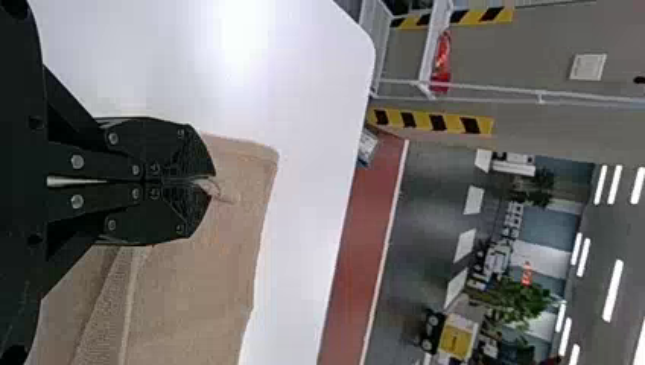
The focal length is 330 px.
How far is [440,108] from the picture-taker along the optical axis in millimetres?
1953

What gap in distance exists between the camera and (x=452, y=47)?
6.418 ft

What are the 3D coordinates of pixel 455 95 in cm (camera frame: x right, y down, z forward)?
(75.6, -49.0, 186.7)

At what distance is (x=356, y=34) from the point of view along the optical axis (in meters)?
0.519

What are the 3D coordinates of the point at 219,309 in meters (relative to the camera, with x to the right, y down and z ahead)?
(-0.118, 0.148, 0.377)

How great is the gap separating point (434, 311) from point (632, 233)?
4217 mm

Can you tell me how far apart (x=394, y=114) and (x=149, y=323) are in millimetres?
2009

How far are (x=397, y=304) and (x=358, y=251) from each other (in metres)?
1.548

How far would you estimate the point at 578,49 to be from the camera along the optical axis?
63.78 inches

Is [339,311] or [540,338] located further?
[540,338]

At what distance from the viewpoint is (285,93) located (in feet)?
1.383

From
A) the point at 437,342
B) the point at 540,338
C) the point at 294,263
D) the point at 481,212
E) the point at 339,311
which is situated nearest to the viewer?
the point at 294,263

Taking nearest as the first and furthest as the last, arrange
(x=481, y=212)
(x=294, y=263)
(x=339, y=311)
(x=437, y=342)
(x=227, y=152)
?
(x=227, y=152)
(x=294, y=263)
(x=339, y=311)
(x=437, y=342)
(x=481, y=212)

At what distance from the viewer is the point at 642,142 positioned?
146.4 cm

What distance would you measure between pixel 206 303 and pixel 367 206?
235.0 centimetres

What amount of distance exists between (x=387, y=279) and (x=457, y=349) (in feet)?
7.849

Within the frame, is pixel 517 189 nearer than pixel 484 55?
No

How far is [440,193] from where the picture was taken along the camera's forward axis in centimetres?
448.7

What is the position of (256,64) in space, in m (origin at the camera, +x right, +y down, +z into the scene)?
(-0.076, -0.134, 0.377)

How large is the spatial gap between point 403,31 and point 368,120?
2.012 feet

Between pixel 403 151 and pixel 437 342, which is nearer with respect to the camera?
pixel 403 151

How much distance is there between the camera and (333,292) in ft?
8.083

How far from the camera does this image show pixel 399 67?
6.982ft
